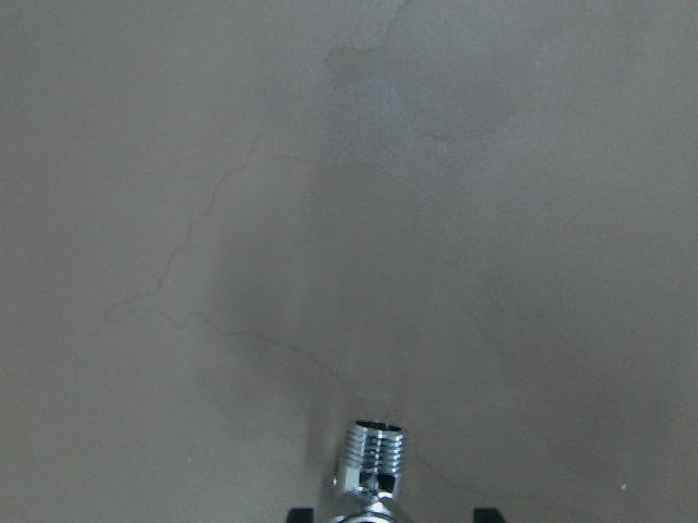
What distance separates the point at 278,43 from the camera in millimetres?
202

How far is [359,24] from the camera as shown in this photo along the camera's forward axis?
0.665 feet

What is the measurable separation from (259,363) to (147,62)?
0.13 m

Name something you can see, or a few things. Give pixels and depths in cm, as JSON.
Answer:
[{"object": "pipe", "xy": [371, 472], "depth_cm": 15.6}]

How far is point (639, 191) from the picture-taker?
19.8 cm

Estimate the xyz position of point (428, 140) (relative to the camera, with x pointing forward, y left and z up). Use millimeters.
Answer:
(199, -31, 47)

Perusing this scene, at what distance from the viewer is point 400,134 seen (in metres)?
0.20

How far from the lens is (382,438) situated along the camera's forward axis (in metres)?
0.16

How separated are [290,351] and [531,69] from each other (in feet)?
0.48

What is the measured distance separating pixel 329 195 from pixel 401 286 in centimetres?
4.5

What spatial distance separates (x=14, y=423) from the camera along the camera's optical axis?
18.7 centimetres

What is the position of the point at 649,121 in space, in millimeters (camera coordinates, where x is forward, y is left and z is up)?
(200, -120, 55)

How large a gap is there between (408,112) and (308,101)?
4.0 centimetres

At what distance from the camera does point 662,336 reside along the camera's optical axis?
0.19 m

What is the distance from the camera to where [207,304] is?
0.19 m
